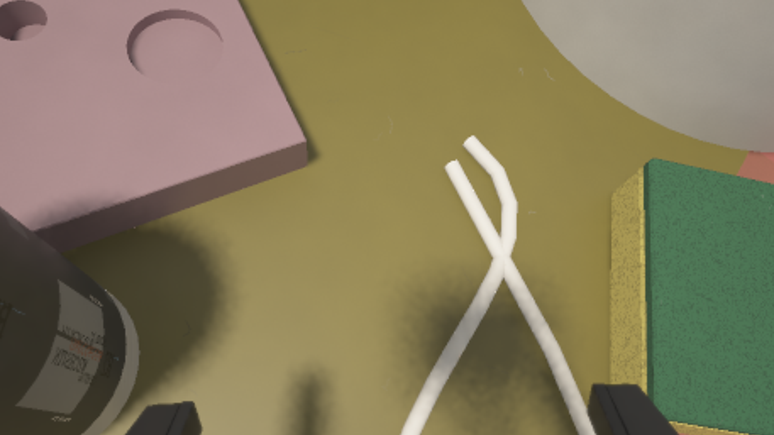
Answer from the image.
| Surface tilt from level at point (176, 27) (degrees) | 1 deg |
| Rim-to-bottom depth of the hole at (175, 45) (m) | 0.005 meters |
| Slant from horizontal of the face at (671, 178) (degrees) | 0 deg |
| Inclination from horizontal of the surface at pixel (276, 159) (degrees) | 89 deg |
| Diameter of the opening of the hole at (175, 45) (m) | 0.036 meters |
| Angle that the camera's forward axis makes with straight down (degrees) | 24 deg |
